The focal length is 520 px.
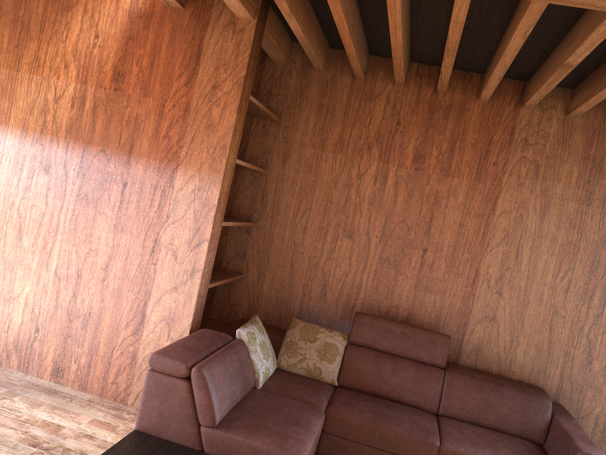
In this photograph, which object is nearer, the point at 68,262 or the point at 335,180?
the point at 68,262

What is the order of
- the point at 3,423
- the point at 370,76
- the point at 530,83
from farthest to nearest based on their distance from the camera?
the point at 370,76, the point at 530,83, the point at 3,423

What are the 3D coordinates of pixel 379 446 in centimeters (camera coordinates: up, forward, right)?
(-116, 282, 37)

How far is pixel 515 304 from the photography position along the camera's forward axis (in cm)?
345

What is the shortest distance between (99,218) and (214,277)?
78 centimetres

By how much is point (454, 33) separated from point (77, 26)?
2.16 metres

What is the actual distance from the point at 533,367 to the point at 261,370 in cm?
179

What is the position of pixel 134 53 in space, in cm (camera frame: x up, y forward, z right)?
(102, 302, -102)

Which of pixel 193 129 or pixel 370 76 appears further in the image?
pixel 370 76

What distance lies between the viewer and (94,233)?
3074 mm

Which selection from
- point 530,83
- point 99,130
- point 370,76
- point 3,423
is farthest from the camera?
point 370,76

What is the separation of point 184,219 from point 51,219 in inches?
33.1

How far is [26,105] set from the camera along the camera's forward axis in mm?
3152

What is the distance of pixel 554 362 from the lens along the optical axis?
341cm

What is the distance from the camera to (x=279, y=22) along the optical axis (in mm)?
3304

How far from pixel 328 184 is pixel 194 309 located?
1.30 meters

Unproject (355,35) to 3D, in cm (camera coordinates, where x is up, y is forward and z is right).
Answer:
(109, 294, 25)

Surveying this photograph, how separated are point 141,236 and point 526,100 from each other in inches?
98.2

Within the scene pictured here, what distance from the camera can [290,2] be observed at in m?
2.58

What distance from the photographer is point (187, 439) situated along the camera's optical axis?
237cm

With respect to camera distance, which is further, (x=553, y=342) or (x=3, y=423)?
(x=553, y=342)

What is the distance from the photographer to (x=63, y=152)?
3.11 meters

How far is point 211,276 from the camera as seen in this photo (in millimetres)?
3381
